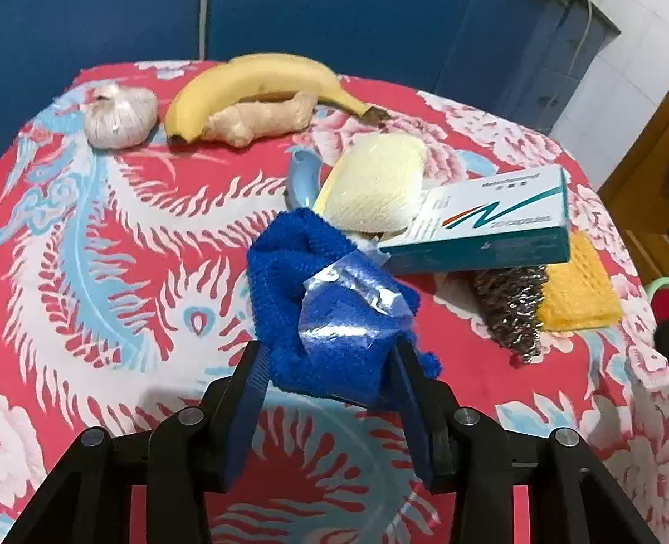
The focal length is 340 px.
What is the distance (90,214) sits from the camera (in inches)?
6.18

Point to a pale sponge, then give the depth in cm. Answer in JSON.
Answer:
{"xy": [377, 184], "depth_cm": 15.9}

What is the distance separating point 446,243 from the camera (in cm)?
14.1

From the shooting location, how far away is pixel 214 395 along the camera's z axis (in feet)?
0.29

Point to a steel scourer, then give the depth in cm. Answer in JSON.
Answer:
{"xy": [513, 304], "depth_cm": 15.0}

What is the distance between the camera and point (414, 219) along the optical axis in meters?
0.16

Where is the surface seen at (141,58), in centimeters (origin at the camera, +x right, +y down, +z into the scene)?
(-24.6, -26.9, 32.3)

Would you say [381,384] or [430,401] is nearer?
[430,401]

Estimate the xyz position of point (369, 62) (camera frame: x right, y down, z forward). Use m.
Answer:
(0.060, -0.356, 0.505)

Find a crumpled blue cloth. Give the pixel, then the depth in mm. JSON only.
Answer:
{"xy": [277, 280], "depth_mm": 133}

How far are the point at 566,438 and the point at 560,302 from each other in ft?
0.41

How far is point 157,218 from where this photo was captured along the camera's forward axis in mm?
165

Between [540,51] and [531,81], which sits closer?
[540,51]

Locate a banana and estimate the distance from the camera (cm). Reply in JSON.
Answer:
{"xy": [252, 81], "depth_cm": 21.8}

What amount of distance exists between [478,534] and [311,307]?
3.62 inches

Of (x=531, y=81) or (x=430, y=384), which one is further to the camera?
(x=531, y=81)

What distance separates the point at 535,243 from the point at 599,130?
128.5 cm

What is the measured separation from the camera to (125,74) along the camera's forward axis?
248mm

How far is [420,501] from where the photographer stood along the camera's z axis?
0.11 metres

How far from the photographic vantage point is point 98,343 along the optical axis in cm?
12.3

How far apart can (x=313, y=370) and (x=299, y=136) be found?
16.8cm

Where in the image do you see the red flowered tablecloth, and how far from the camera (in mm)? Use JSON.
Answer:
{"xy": [62, 271], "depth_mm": 135}
